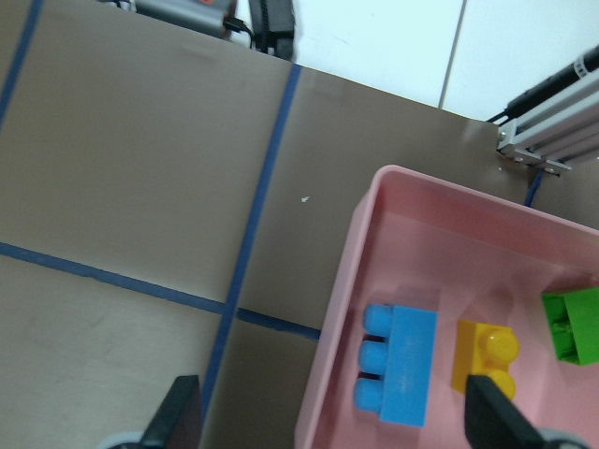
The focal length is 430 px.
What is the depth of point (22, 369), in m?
0.365
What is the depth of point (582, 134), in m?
0.339
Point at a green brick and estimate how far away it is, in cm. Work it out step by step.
Pixel: (573, 311)
Edges: (570, 292), (579, 363)
Span in pixels = sqrt((579 - 570)**2 + (363 - 292)**2) = 72 px
True span ~ 6.2 cm
Distance from the camera = focal length * true span / span in pixels = 430 * 6.2 / 72 = 37.0 cm
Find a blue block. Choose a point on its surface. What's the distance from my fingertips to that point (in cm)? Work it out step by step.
Where the fingertips would meet: pixel (335, 381), depth ~ 16.0 cm
Blue block: pixel (402, 359), depth ~ 36.0 cm
Forward = object depth - fingertip depth = 36.0 - 16.0 = 20.0 cm
Right of the fingertips ~ 7.1 cm
Down from the fingertips ~ 5.3 cm
Straight-line distance = sqrt(forward**2 + right**2 + down**2) = sqrt(20.0**2 + 7.1**2 + 5.3**2) = 21.9 cm
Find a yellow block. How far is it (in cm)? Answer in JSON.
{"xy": [488, 348], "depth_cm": 34.8}
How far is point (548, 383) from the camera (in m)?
0.402
